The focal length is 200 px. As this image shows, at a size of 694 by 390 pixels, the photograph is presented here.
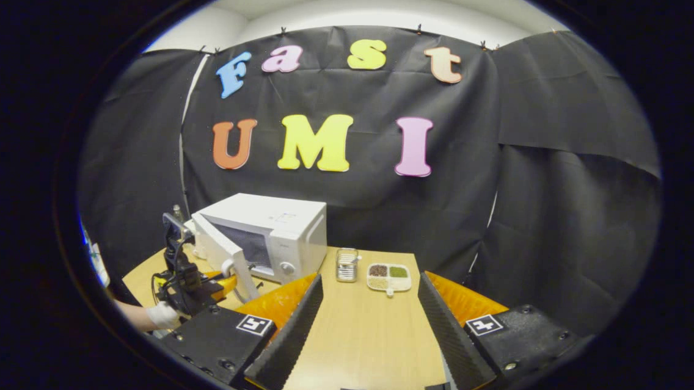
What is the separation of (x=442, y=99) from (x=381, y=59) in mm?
388

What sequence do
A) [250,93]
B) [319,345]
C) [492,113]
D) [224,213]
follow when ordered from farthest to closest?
1. [250,93]
2. [492,113]
3. [224,213]
4. [319,345]

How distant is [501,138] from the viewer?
0.67 metres

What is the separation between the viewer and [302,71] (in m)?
0.82

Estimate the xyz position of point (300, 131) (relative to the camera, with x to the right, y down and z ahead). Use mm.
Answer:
(-240, -361, 921)

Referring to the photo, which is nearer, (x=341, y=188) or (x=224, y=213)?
(x=224, y=213)

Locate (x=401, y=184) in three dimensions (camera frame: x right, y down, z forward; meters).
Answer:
(0.252, -0.056, 0.881)

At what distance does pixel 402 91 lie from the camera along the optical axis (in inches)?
30.84

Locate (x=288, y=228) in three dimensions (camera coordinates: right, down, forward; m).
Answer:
(-0.167, 0.105, 0.526)

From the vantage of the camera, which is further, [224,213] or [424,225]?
[424,225]

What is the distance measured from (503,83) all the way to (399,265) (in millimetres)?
1140

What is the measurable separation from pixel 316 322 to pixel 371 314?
16.4 centimetres

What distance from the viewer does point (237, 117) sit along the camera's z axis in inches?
35.86

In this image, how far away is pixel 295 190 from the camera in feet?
3.22

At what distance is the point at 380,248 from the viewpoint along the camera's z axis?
968 millimetres

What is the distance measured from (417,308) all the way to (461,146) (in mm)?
807

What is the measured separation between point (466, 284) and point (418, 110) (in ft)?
3.76

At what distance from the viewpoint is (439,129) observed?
77.9 cm

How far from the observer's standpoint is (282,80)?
843 mm

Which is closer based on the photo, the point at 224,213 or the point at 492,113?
the point at 224,213

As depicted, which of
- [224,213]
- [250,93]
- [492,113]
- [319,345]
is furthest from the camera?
[250,93]

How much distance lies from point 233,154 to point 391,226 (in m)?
0.99

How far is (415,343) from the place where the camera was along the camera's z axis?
0.34m
